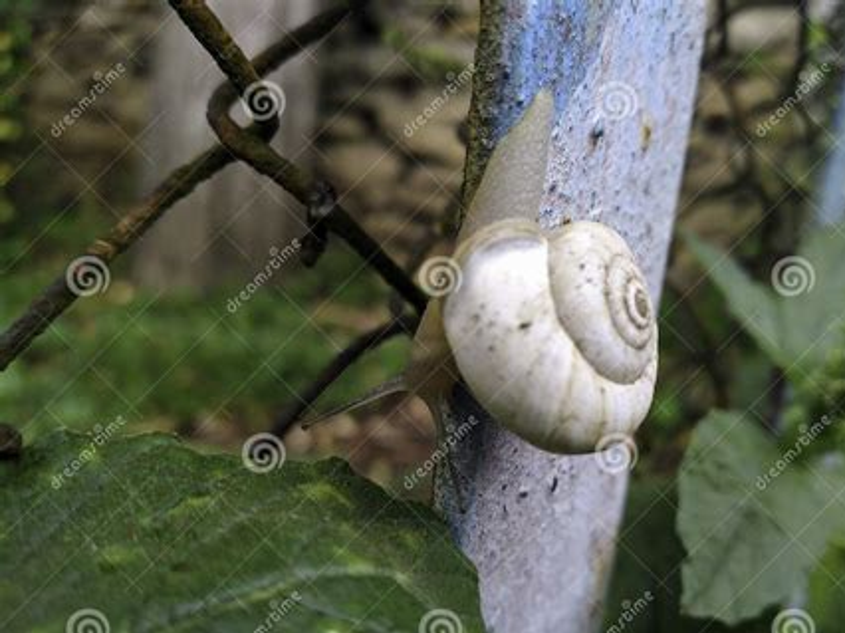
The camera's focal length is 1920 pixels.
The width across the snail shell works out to 0.018 m.
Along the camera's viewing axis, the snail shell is 0.143 m out.
